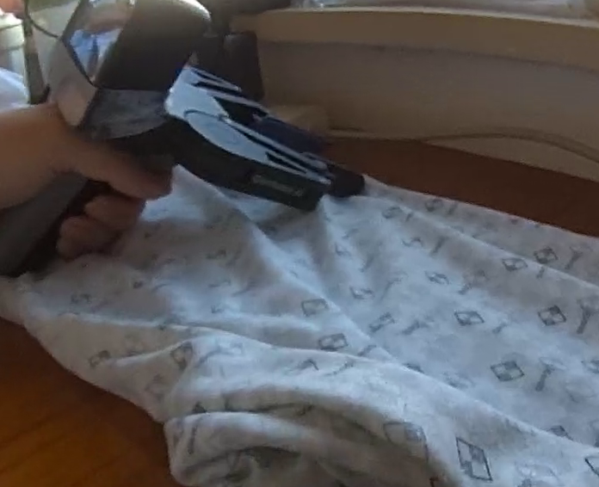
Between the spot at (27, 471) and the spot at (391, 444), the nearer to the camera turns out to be the spot at (391, 444).
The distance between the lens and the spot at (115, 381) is 23.0 cm.
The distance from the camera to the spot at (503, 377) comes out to 21.7 cm.
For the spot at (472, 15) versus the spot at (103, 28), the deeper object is the spot at (472, 15).
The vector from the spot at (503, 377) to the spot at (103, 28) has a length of 22.4 cm.
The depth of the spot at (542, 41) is 38.1 cm.
